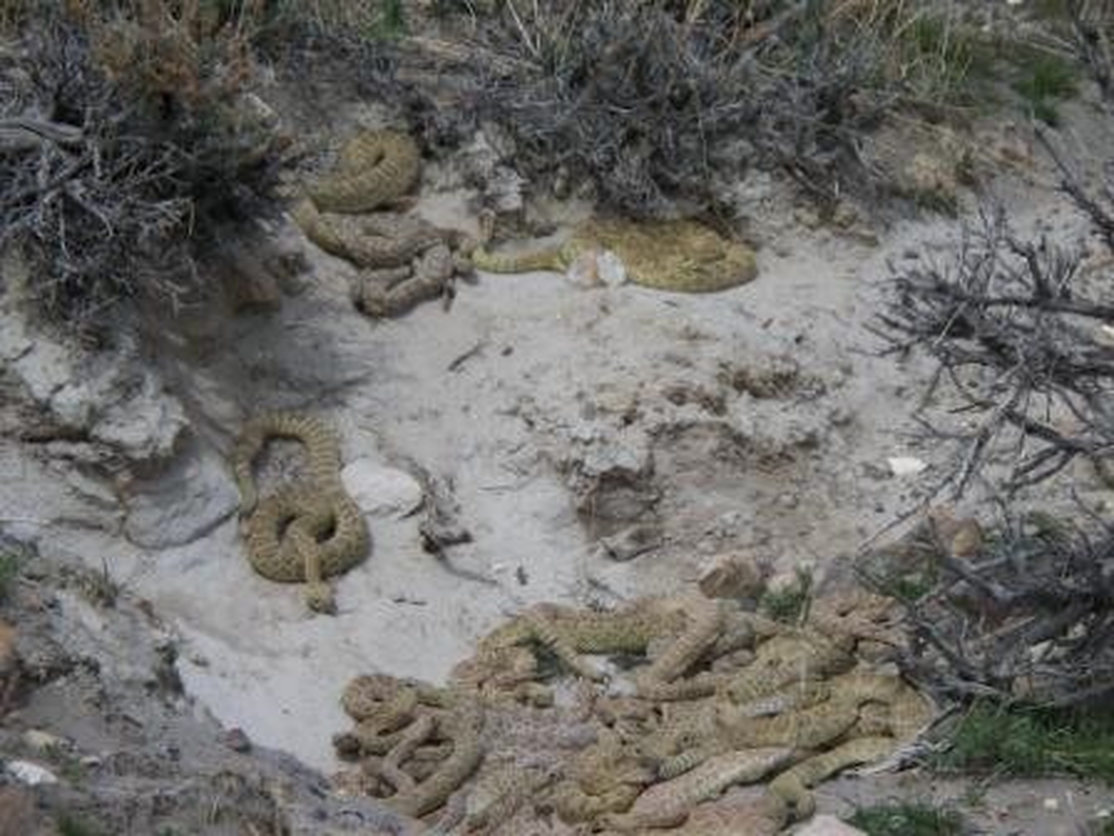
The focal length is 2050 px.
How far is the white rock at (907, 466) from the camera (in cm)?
946.9
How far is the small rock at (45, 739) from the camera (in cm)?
642.8
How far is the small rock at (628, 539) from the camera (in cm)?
909.4
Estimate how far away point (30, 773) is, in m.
5.898
